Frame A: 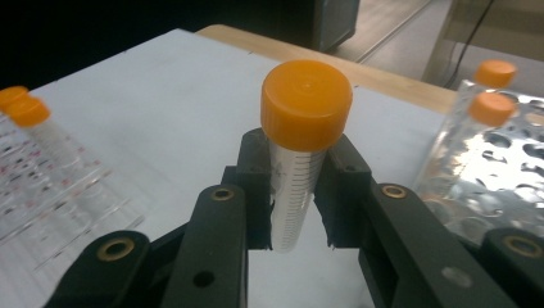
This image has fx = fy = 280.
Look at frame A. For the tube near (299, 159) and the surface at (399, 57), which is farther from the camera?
surface at (399, 57)
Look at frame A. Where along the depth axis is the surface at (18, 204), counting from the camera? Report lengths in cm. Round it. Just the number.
19
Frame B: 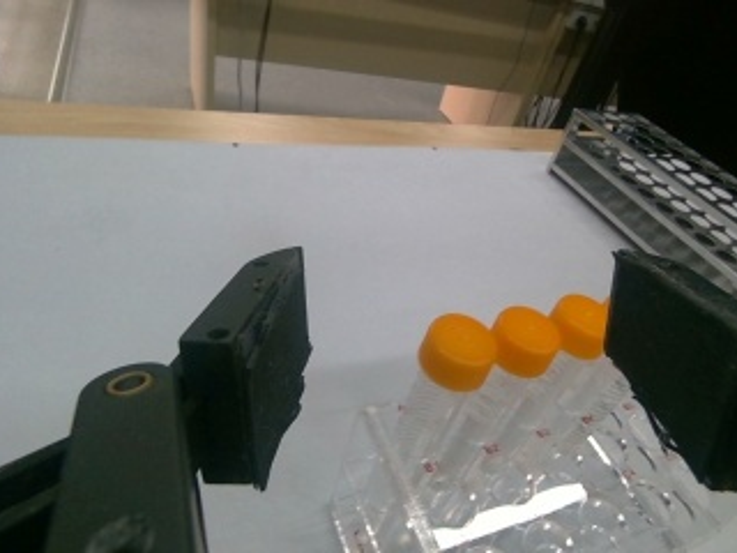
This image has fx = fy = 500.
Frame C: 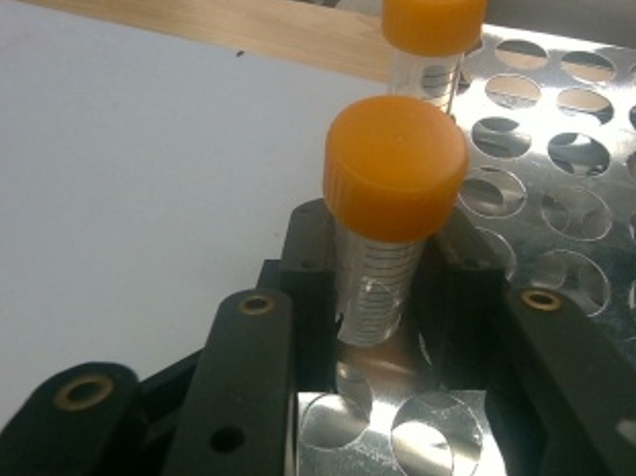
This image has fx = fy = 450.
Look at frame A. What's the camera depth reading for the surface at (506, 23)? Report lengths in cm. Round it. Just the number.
113
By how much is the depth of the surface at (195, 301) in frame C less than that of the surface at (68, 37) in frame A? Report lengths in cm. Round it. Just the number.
57
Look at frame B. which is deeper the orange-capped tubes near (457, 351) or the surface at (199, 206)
surface at (199, 206)
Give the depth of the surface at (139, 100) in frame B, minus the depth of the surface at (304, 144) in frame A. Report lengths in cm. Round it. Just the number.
187
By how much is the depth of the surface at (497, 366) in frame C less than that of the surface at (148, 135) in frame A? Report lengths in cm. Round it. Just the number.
27
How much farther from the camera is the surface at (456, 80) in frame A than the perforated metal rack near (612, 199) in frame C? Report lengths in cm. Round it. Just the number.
146
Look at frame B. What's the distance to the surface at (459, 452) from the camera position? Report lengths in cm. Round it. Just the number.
17
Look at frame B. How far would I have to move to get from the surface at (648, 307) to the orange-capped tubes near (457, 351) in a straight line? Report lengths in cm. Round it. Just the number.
6
